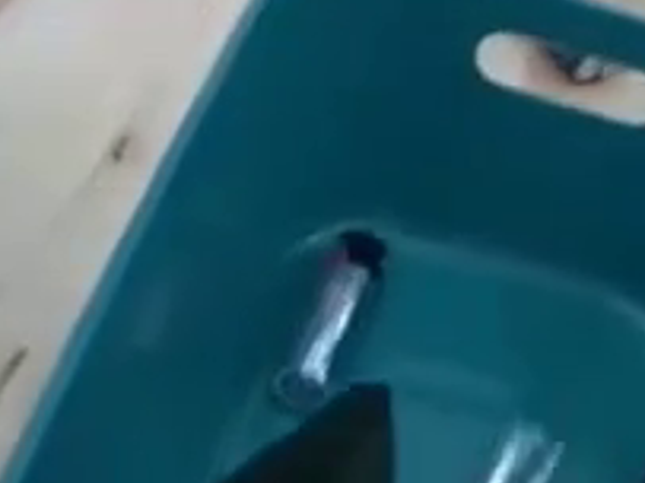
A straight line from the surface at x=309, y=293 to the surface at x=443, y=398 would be 0.042m long.
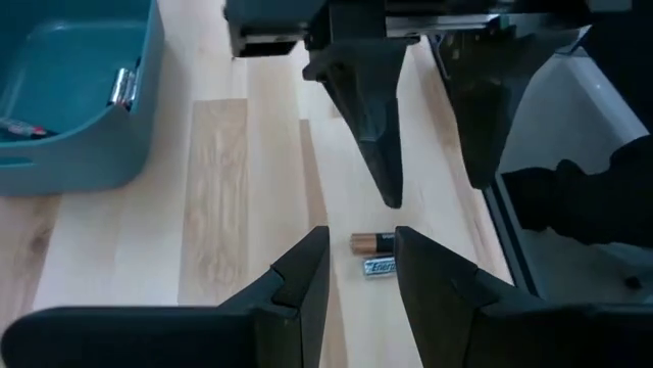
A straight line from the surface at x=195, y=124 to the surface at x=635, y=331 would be 0.291m long.
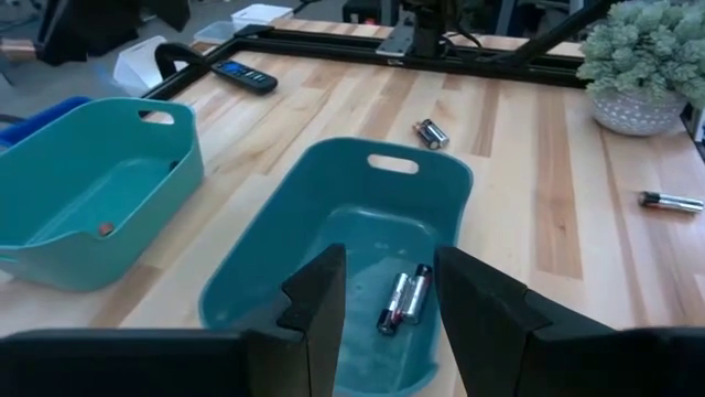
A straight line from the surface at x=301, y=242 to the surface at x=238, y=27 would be 2.696m long.
